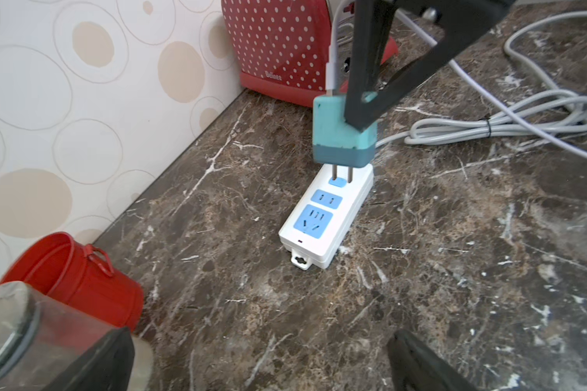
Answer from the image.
Looking through the gripper camera, what's the vertical distance between the gripper's aim line and the teal charger adapter at (343, 146)? Answer in inches.
1.3 up
How far forward is the white power strip at (314, 230), measured from the fingertips along where the gripper points? Answer in inches.
6.8
Relative to my gripper, is the white power strip at (314, 230) on the left or the right?
right
For alignment with the teal charger adapter at (343, 146), what lateral step should the arm take? Answer in inches.
2.3 to the right
How far must I push the gripper forward so the fingertips line up with the teal charger adapter at (343, 146)? Answer in inches.
4.5
